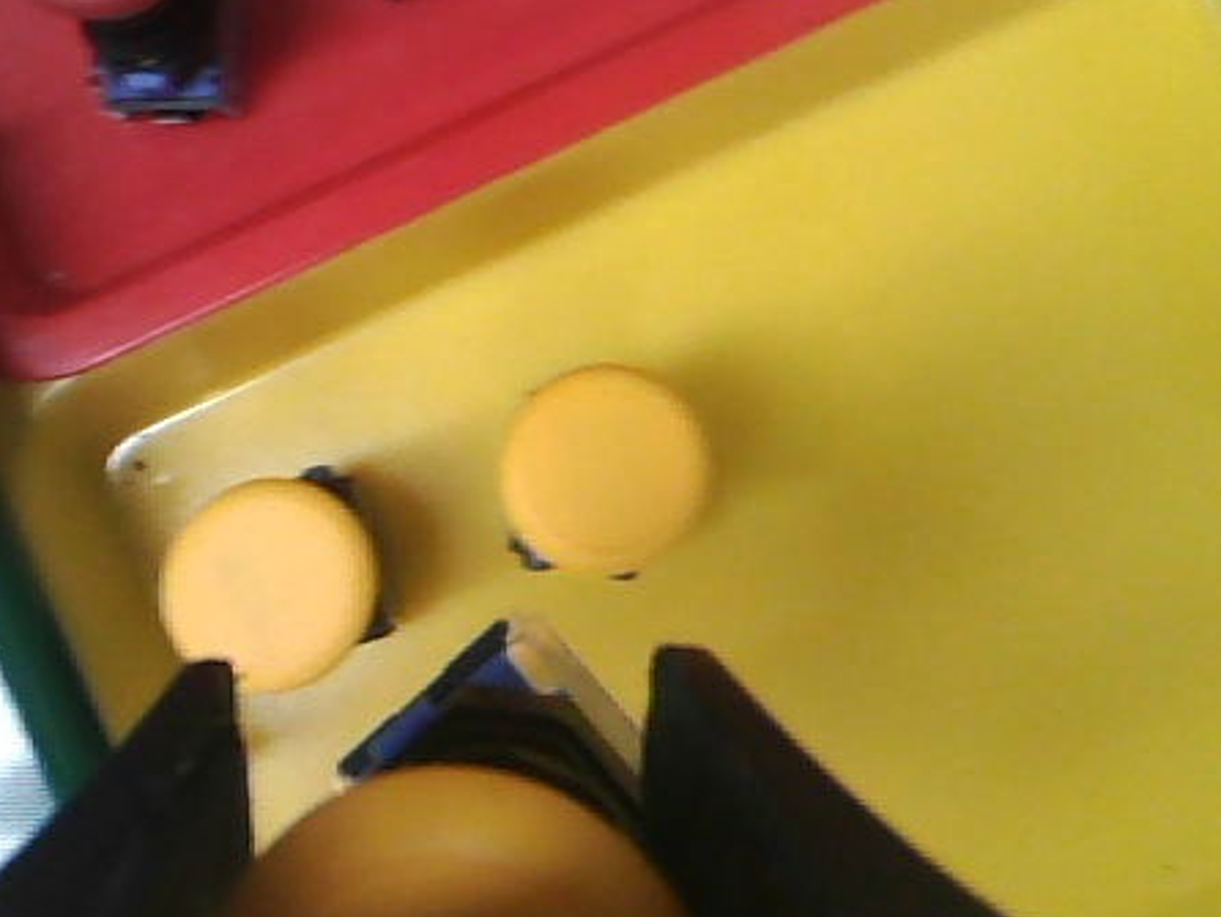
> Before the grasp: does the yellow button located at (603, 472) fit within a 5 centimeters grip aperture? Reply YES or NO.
YES.
